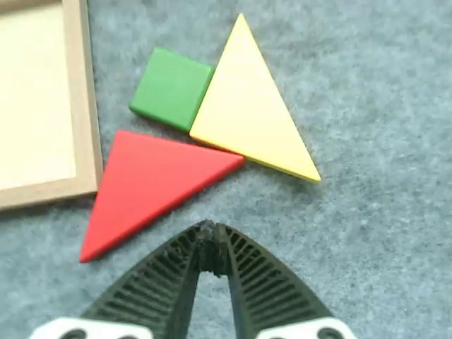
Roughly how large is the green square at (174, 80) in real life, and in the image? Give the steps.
Physical size ≈ 3.5 cm
Endpoints: (158, 120), (184, 57)
Apparent size = √((184 − 158)² + (120 − 57)²) = 68 px
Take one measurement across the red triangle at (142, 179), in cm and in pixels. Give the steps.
Physical size ≈ 4.7 cm
Endpoints: (115, 136), (164, 213)
Apparent size = √((164 − 115)² + (213 − 136)²) = 91 px
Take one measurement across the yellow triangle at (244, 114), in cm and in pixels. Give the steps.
Physical size ≈ 4.7 cm
Endpoints: (194, 138), (280, 97)
Apparent size = √((280 − 194)² + (138 − 97)²) = 95 px
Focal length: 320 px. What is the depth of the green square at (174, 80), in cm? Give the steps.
Depth = focal length × physical size / apparent size = 320 × 3.5 / 68 = 16.5 cm
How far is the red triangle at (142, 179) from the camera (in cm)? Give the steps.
Depth = focal length × physical size / apparent size = 320 × 4.7 / 91 = 16.5 cm
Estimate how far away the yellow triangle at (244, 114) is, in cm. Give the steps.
Depth = focal length × physical size / apparent size = 320 × 4.7 / 95 = 15.8 cm
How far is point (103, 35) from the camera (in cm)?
17.8
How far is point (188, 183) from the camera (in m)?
0.156
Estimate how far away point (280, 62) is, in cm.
16.9
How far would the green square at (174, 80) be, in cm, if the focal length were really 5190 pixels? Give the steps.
Depth = focal length × physical size / apparent size = 5190 × 3.5 / 68 = 267.1 cm
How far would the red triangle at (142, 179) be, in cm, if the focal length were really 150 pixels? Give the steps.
Depth = focal length × physical size / apparent size = 150 × 4.7 / 91 = 7.7 cm
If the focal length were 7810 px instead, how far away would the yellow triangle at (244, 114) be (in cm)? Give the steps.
Depth = focal length × physical size / apparent size = 7810 × 4.7 / 95 = 386.4 cm
